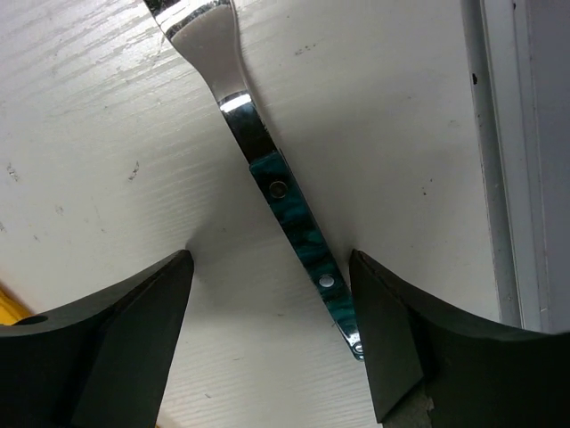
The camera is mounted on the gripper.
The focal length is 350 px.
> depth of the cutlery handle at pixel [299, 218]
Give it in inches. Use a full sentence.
In this image, the depth of the cutlery handle at pixel [299, 218] is roughly 5.4 in.
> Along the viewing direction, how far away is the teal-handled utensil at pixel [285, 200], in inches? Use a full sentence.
The distance between the camera and the teal-handled utensil at pixel [285, 200] comes out to 5.2 in.
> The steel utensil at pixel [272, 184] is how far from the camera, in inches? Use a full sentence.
From the viewpoint of this photo, the steel utensil at pixel [272, 184] is 5.0 in away.
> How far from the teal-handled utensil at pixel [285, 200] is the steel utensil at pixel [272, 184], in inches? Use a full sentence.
The distance from the steel utensil at pixel [272, 184] to the teal-handled utensil at pixel [285, 200] is 0.3 in.
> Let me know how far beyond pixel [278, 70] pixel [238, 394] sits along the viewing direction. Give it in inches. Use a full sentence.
The front-to-back separation from pixel [278, 70] back to pixel [238, 394] is 3.3 in.
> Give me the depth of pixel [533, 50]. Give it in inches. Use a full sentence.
The z-distance from the camera to pixel [533, 50] is 4.5 in.
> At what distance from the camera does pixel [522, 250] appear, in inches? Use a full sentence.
Judging by eye, pixel [522, 250] is 6.1 in from the camera.
